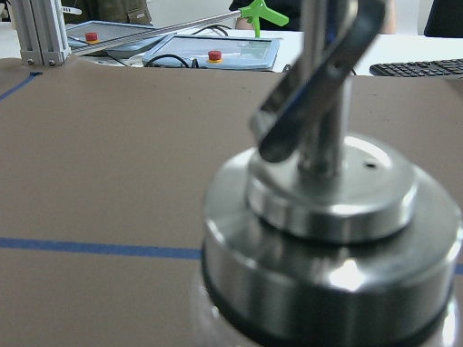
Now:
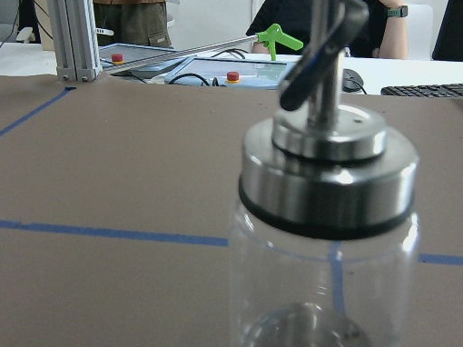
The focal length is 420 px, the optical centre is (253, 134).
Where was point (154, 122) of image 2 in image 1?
[127, 111]
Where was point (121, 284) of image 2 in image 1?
[82, 312]
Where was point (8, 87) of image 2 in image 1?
out of view
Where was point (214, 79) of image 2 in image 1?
[194, 60]
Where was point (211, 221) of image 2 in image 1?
[187, 228]
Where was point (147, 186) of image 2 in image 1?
[117, 188]
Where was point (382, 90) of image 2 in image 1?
[371, 68]
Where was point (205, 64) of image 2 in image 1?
[186, 43]
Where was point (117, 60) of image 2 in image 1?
[91, 39]
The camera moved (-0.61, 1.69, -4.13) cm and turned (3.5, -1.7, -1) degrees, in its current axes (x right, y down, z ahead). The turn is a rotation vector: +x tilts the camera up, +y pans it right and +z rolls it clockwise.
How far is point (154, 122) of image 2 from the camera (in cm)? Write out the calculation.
Match in image 1: (127, 111)
Lens distortion: small
Without the rotation = (127, 111) rotated by (-3.5, 1.7, 1) degrees = (141, 135)
Shift in x = 141 - 154 = -13 px
Pixels from centre = 141 - 253 = -112 px
Depth = (focal length × move right - pixels from centre × move ahead) / shift = (420 × (-0.61) - (-112) × (-4.13)) / (-13) = (-256.2 - 462.56) / (-13) = -718.76 / (-13) = 55.3 cm
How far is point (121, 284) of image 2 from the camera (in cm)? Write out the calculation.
Match in image 1: (82, 312)
Lens distortion: small
Without the rotation = (82, 312) rotated by (-3.5, 1.7, 1) degrees = (88, 338)
Shift in y = 338 - 284 = 54 px
Pixels from centre = 338 - 134 = 204 px
Depth = (focal length × move down - pixels from centre × move ahead) / shift = (420 × 1.69 - 204 × (-4.13)) / 54 = (709.8 - (-842.52)) / 54 = 1552.32 / 54 = 28.7 cm
